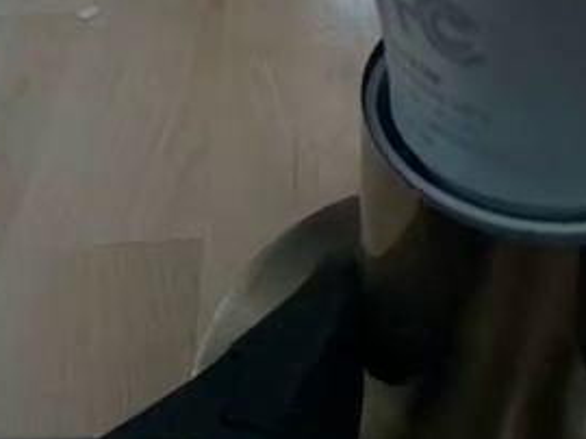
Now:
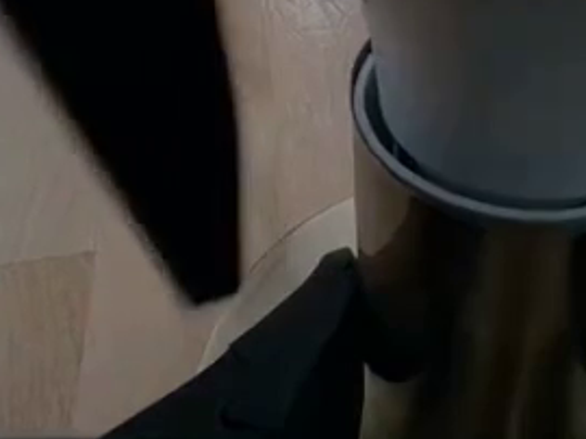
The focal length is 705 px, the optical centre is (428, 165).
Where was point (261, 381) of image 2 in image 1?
on the gripper
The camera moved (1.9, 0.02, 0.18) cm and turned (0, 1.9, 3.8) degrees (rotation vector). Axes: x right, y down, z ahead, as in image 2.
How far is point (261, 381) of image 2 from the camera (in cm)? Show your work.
Same point in image 1: it moves with the camera, so can't triangulate
Estimated depth ≈ 6.7 cm
